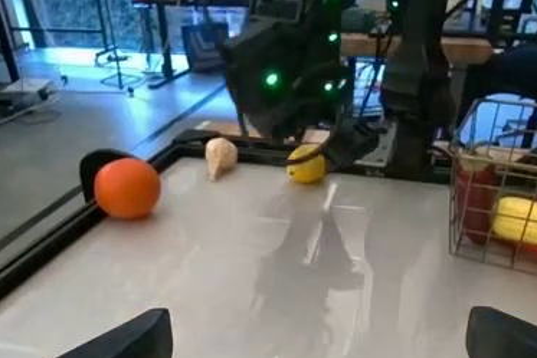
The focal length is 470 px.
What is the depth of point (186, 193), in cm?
63.5
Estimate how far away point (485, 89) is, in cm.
197.2
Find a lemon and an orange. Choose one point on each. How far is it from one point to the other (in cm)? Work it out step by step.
Lemon: at (305, 173), depth ≈ 64.1 cm
Orange: at (125, 183), depth ≈ 54.0 cm
Gap across the image ≈ 21.7 cm
Depth gap = 64.1 − 54.0 = 10.1 cm
Distance = √(gap across the image² + depth gap²) = √(21.7² + 10.1²) = 23.9 cm
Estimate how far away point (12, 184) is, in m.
2.579
